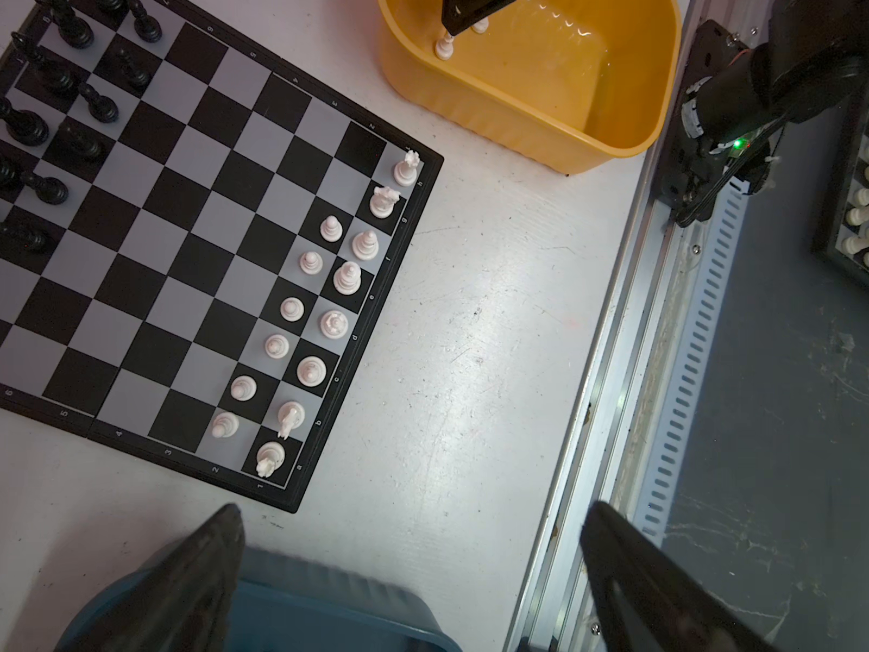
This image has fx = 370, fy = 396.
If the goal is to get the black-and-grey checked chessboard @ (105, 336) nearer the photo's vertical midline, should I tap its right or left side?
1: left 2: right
1
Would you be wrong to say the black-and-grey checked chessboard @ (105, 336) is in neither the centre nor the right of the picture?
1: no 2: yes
1
